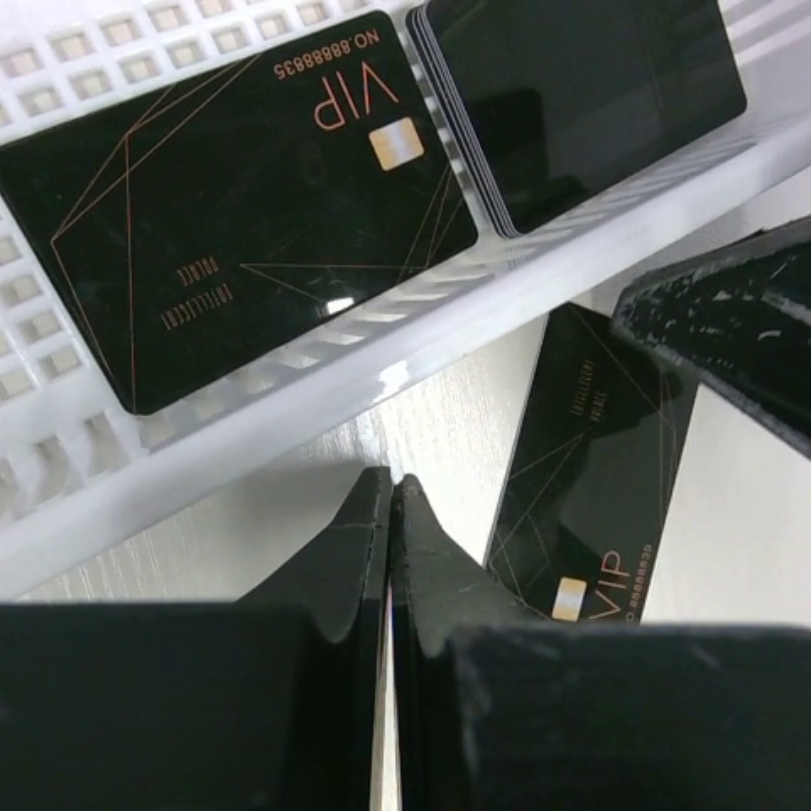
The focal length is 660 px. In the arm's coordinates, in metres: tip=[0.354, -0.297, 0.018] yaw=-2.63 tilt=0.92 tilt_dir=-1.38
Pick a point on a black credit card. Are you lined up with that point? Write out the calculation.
Black credit card: at (227, 210)
Going straight down, the gripper lands at: (384, 490)
Gap right in the picture ≈ -0.036 m
Gap up in the picture ≈ 0.059 m
Picture right, in the arm's axes = (cos(yaw), sin(yaw)) = (cos(-2.63), sin(-2.63)) = (-0.872, -0.490)
Picture up, in the arm's axes = (-sin(yaw), cos(yaw)) = (0.490, -0.872)
Move = gap right × picture right + gap up × picture up = -0.036 × (-0.872, -0.490) + 0.059 × (0.490, -0.872) = (0.060, -0.034) m
Target = tip + move = (0.354, -0.297) + (0.060, -0.034) = (0.414, -0.331) m
Distance to move = √(0.060² + (-0.034)²) = 0.069 m
Lined up (within 0.02 m)? 0.069 ≥ 0.02, so no
